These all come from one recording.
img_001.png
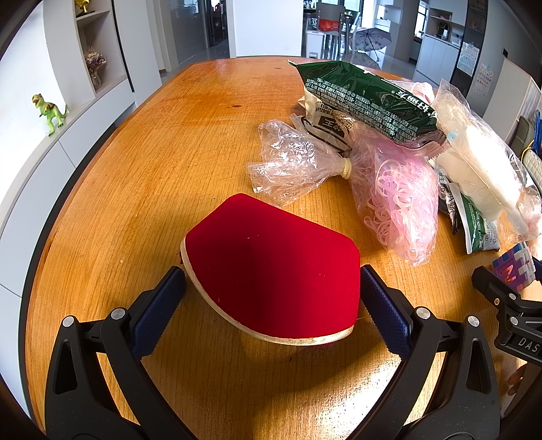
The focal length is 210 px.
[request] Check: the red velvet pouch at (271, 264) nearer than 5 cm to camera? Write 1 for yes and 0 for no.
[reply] 0
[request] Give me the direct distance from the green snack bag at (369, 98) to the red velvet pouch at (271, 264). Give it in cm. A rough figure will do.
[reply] 10 cm.
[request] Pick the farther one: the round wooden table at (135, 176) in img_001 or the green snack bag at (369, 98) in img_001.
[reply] The round wooden table.
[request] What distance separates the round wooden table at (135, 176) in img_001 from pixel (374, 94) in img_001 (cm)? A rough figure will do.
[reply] 19 cm.
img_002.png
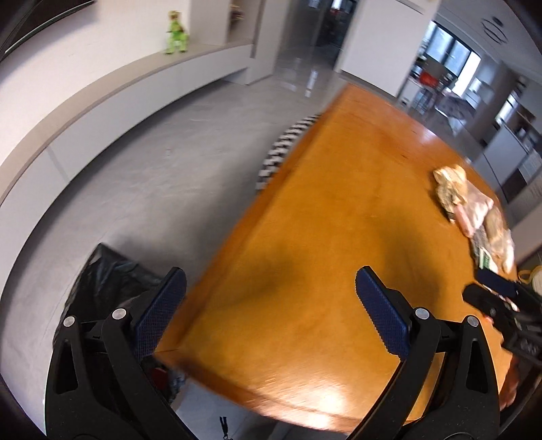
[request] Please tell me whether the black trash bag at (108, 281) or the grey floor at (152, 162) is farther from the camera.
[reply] The grey floor.
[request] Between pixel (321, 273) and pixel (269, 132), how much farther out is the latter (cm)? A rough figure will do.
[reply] 82 cm.
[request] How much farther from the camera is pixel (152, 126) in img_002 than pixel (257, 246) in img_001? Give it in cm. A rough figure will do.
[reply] 81 cm.
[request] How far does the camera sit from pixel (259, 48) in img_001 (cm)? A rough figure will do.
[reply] 175 cm.
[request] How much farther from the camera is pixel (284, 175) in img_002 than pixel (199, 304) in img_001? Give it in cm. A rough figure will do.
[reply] 15 cm.
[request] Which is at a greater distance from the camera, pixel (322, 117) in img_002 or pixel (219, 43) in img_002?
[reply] Pixel (219, 43) in img_002.
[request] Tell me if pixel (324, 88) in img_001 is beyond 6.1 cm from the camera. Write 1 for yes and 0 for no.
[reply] 1
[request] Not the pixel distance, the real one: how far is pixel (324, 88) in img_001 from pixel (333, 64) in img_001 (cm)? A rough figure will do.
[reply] 2 cm.
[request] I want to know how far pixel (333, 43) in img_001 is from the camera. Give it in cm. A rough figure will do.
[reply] 209 cm.
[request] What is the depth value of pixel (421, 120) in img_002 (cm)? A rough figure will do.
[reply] 195 cm.
